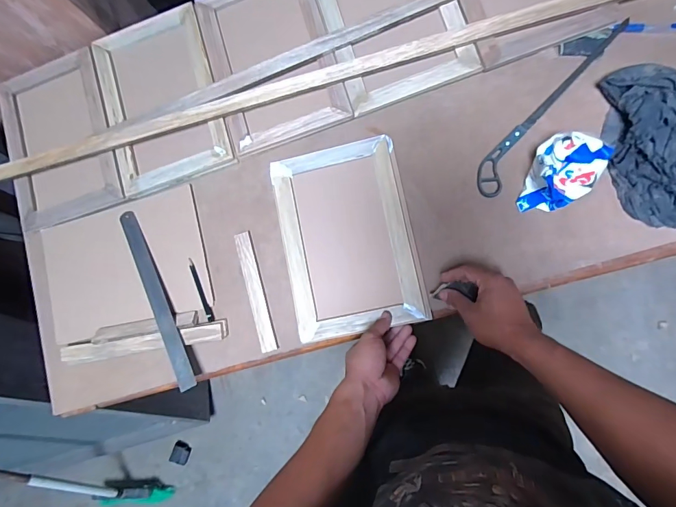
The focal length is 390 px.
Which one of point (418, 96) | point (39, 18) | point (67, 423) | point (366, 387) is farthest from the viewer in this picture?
point (67, 423)

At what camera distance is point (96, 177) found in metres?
0.710

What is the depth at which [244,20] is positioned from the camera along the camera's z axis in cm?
69.7

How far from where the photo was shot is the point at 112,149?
2.285 ft

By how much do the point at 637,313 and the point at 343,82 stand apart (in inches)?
46.68

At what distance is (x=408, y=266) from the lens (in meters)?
0.604

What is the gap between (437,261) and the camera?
1.982 ft

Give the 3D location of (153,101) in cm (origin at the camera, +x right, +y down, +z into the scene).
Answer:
(-32.7, -27.2, 71.2)

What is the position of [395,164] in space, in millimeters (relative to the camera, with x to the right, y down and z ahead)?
(93, -143, 632)

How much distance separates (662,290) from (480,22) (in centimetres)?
109.2

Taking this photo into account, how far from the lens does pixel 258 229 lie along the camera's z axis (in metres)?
0.670

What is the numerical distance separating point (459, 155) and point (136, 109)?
57.8 cm

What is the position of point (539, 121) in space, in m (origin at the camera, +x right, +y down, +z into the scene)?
(0.308, -0.202, 0.595)

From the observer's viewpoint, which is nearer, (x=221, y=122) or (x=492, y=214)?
(x=492, y=214)

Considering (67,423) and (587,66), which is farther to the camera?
(67,423)

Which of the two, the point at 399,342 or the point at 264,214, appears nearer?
the point at 399,342

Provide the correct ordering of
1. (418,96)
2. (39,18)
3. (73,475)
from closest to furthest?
(418,96) < (39,18) < (73,475)

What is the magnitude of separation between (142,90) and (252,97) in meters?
0.223

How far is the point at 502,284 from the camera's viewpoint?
50.2 centimetres

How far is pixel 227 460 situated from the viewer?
1.454m

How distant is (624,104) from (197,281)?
27.56 inches

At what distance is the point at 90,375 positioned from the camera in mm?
680

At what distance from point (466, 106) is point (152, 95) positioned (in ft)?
1.793
